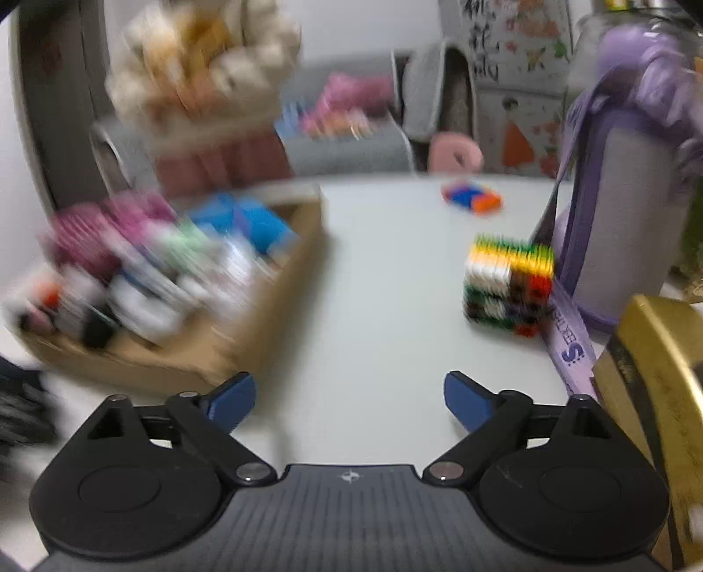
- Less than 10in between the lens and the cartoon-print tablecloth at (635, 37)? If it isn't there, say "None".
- None
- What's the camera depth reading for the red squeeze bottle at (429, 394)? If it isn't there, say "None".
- None
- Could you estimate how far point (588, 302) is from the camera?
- 6.0in
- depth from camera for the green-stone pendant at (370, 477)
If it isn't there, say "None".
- None
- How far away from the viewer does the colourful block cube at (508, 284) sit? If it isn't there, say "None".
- 6.6in
